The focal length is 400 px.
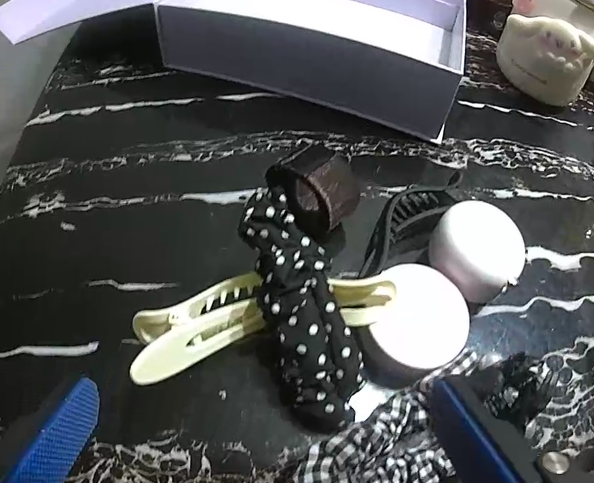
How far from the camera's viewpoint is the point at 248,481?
14.2cm

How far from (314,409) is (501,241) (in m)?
0.120

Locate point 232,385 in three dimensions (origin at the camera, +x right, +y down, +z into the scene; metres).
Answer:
(-0.028, 0.062, 0.165)

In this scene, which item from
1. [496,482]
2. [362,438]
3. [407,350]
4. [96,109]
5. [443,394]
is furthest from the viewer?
[96,109]

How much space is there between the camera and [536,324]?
196 millimetres

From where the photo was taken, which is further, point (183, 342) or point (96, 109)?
point (96, 109)

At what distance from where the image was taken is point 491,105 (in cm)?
31.3

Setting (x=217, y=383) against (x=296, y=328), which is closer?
(x=296, y=328)

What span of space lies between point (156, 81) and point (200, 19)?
0.205 ft

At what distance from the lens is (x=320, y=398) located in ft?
0.466

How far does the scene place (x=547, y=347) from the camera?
188 millimetres

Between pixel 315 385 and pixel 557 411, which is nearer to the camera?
pixel 315 385

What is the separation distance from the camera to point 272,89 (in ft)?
0.928

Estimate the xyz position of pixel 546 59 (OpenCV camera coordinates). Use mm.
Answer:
(219, -157, 274)

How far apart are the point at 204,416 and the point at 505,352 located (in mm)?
153

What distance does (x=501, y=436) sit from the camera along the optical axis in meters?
0.075

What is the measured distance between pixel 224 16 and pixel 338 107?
4.08 inches

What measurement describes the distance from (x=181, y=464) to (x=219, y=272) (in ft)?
0.307

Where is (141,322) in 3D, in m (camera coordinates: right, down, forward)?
(-0.066, 0.035, 0.162)

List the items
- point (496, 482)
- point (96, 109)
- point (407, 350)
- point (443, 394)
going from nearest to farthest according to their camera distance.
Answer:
1. point (496, 482)
2. point (443, 394)
3. point (407, 350)
4. point (96, 109)

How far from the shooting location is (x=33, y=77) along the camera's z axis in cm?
58.5

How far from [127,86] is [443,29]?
334mm

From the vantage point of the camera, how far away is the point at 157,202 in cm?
21.7
